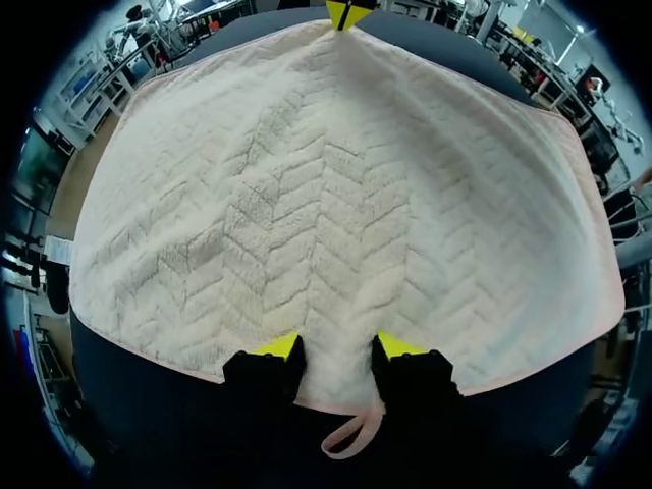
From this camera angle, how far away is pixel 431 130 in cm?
13.7

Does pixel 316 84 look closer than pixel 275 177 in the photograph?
No

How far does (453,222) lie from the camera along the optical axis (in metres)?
0.12

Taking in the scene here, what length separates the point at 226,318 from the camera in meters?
0.10

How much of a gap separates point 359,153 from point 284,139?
5.2 centimetres

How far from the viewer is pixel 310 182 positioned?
0.12 m

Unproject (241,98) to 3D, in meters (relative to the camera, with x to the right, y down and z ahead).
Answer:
(-0.083, -0.138, 0.142)

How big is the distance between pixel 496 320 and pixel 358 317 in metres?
0.10

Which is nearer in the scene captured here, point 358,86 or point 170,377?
point 170,377

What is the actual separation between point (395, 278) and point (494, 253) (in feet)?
0.25

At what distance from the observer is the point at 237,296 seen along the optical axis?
0.11 m

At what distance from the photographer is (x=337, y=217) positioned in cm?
11.9

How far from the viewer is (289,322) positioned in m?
0.11

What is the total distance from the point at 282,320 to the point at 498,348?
5.49 inches

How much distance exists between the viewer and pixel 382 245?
4.59 inches

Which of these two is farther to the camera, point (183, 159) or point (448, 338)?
point (183, 159)

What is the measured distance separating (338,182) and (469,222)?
8.9 cm

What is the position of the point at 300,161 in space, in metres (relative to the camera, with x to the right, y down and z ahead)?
(-0.022, -0.058, 0.126)

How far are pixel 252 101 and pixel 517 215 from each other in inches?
9.38

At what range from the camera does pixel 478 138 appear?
0.14 metres

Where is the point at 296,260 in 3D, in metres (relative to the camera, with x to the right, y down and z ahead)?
(-0.020, 0.004, 0.113)
